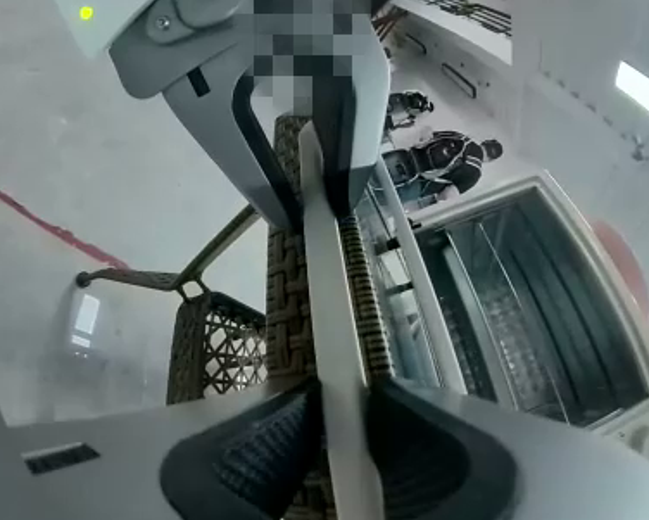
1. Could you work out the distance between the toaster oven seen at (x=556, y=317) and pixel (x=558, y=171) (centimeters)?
343.1 centimeters
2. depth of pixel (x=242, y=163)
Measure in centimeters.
12.1 centimeters
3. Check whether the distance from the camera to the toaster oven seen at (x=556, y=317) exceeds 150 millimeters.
yes
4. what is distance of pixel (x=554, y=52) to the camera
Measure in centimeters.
159.9 centimeters
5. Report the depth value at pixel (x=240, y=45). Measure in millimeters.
93 millimeters
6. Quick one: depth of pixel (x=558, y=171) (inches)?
94.8 inches
